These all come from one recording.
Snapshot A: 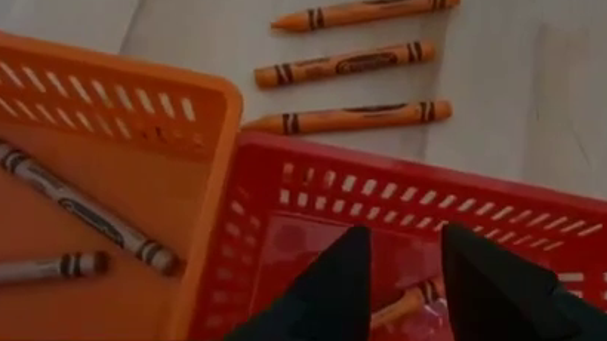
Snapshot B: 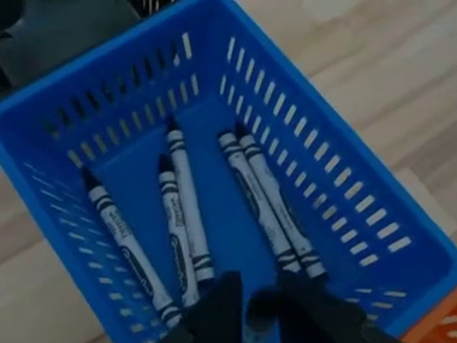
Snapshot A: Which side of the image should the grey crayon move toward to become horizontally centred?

right

